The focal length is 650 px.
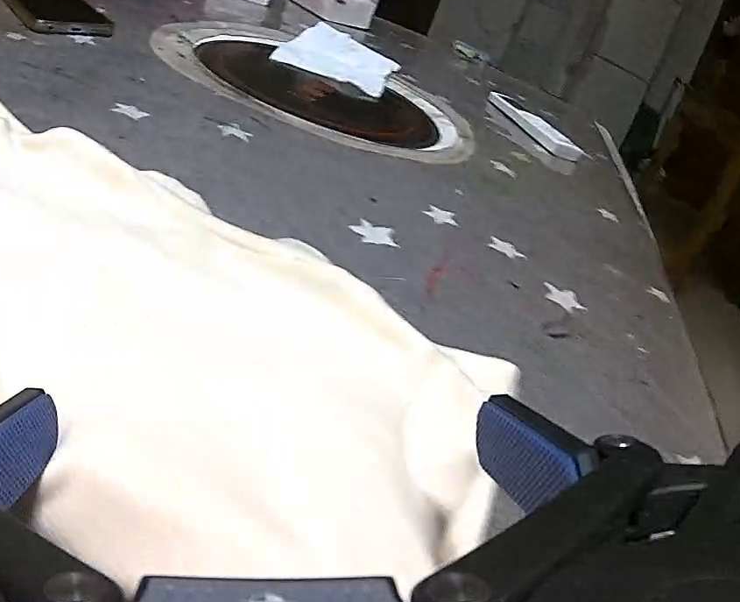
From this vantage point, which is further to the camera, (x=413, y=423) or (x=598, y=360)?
(x=598, y=360)

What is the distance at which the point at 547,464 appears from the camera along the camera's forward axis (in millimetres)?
116

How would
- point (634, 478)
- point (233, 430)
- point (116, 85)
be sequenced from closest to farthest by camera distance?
1. point (634, 478)
2. point (233, 430)
3. point (116, 85)

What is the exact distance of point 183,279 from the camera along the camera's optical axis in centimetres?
21.4

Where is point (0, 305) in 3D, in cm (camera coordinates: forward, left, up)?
(16.4, 10.4, -0.3)

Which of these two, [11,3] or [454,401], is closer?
[454,401]

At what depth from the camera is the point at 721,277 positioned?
307.5 centimetres

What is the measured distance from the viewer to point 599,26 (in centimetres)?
412.6

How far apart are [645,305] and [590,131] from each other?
1.862 feet

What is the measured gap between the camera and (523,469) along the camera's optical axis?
126 mm

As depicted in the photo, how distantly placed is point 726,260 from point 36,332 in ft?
11.643

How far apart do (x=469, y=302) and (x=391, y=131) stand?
258 mm

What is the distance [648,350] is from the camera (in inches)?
14.68

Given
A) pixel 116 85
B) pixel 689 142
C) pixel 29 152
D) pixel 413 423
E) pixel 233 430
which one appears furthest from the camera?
pixel 689 142

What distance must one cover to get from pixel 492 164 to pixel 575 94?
165.81 inches

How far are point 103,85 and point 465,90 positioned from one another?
1.730ft

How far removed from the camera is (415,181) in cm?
44.9

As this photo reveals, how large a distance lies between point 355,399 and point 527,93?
884 millimetres

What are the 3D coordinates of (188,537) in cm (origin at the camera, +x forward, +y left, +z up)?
(13.7, 3.9, -5.4)

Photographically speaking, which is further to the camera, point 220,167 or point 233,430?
point 220,167

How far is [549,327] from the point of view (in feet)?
1.132

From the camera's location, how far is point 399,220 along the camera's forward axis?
0.380 meters

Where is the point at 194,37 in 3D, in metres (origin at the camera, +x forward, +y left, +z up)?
(0.565, 0.161, 0.249)
